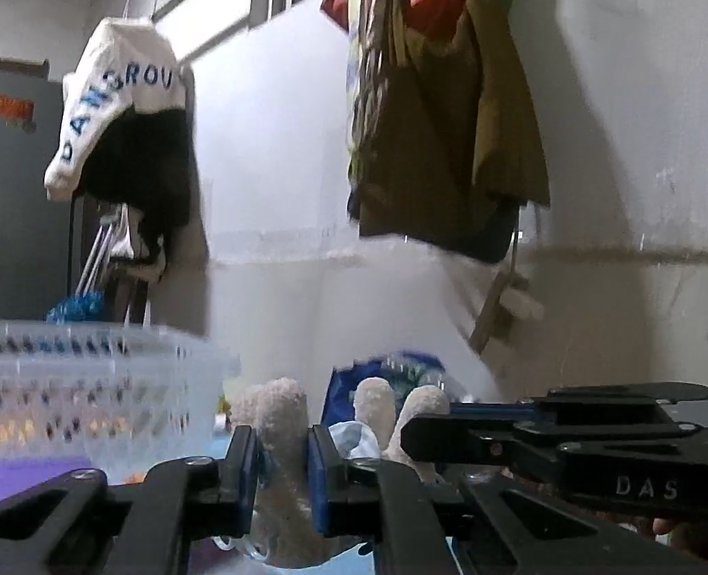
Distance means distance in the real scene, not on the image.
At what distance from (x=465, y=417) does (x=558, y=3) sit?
82.2 centimetres

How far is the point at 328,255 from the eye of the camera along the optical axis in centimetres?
109.4

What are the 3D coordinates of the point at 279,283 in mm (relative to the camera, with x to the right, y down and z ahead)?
(-174, -10, 1202)

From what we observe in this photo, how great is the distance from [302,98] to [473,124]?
0.629 m

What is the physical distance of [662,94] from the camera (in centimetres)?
62.2

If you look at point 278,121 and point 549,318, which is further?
point 278,121

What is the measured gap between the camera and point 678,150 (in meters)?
0.611

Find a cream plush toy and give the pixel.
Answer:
(282,471)

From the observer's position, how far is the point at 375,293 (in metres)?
0.998

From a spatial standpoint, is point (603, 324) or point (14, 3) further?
point (14, 3)

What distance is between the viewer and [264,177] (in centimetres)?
126.1

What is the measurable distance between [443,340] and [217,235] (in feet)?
2.571

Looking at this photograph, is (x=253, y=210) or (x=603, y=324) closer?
(x=603, y=324)

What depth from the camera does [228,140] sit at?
4.556ft

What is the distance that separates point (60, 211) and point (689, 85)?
2.811 metres

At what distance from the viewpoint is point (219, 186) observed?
1.405 metres

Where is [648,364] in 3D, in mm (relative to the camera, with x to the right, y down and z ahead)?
(420, 100, 638)

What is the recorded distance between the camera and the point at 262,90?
1.285 m

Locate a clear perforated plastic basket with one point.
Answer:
[46, 383]
